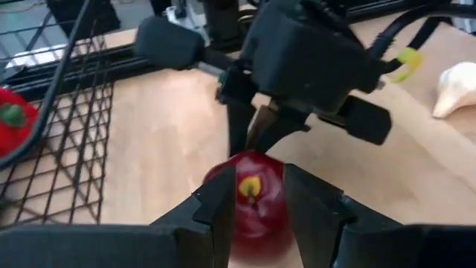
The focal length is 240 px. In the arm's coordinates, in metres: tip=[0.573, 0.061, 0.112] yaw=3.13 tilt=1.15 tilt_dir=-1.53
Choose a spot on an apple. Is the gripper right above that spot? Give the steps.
Apple: pixel (256, 197)
Where the gripper would land: (263, 193)
Error right in the image ≈ -0.003 m
Error up in the image ≈ -0.001 m
Image right, in the arm's axes = (cos(yaw), sin(yaw)) = (cos(3.13), sin(3.13)) = (-1.000, 0.012)
Image up, in the arm's axes = (-sin(yaw), cos(yaw)) = (-0.012, -1.000)
Move = error right × image right + error up × image up = -0.003 × (-1.000, 0.012) + (-0.001) × (-0.012, -1.000) = (0.003, 0.001) m
Goal = tip + move = (0.573, 0.061) + (0.003, 0.001) = (0.576, 0.062) m
Length of the move = √(0.003² + 0.001²) = 0.003 m
Lined up (within 0.02 m)? 0.003 < 0.02, so yes
